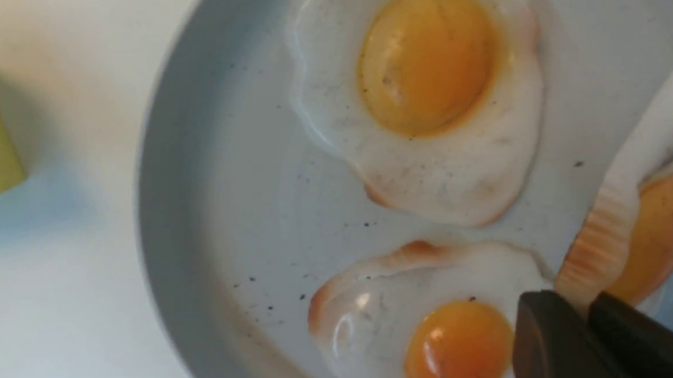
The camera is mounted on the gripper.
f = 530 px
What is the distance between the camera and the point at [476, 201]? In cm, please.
Depth: 16.6cm.
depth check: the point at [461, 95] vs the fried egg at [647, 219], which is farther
The farther one is the point at [461, 95].
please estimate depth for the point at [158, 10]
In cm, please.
Somewhere near 15.0cm.
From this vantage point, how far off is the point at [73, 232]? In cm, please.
16.2cm or so.
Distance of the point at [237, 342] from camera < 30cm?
yes
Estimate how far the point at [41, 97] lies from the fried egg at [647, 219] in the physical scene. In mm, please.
Just about 156mm.
